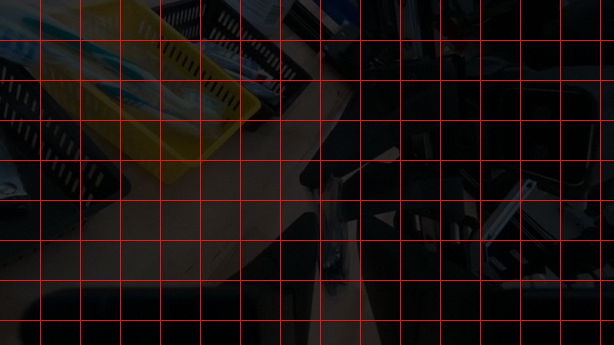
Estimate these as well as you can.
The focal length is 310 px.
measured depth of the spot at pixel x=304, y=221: 9.8 centimeters
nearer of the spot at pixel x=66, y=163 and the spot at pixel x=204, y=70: The spot at pixel x=66, y=163
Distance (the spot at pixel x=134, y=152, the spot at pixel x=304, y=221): 19.4 centimeters
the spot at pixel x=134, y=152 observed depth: 23.6 centimeters
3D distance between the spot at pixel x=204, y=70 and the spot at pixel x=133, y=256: 17.3 centimeters
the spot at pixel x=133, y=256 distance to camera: 21.3 centimeters
